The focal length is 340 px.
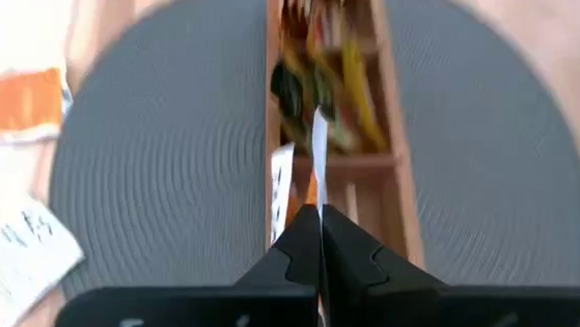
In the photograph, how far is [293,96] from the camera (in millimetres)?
187

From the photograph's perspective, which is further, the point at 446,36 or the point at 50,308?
the point at 446,36

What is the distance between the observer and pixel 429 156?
0.788 feet

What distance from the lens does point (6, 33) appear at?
26.7cm

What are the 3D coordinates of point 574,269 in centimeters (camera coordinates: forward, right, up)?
(21.5, 18.3, -6.8)

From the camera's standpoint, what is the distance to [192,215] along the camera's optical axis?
218mm

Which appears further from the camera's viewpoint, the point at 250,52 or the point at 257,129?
the point at 250,52

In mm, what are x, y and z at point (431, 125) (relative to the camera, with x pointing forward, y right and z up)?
(250, 105, 29)

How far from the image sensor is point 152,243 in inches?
8.27

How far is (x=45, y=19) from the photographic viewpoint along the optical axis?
0.897 ft

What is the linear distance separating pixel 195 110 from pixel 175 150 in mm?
33

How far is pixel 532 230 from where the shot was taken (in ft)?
0.732

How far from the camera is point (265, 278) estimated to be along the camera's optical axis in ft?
0.201

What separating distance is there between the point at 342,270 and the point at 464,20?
295mm

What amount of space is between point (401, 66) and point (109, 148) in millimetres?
227

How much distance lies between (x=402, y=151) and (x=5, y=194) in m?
0.255

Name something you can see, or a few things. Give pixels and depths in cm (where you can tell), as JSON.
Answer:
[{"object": "tray", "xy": [395, 130], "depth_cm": 19.3}, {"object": "sachet", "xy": [316, 157]}]

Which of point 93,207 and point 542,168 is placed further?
point 542,168
